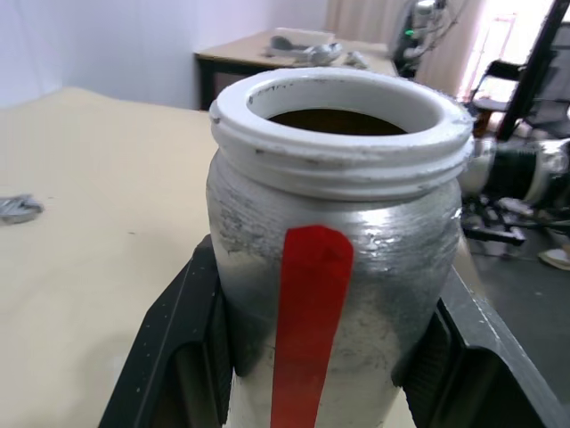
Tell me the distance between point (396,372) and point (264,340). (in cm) approximately 2.7 cm
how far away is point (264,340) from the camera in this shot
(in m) approximately 0.062 m
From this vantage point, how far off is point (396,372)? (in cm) approximately 6.7 cm
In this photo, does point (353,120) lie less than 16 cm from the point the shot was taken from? yes
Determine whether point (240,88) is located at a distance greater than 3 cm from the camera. yes
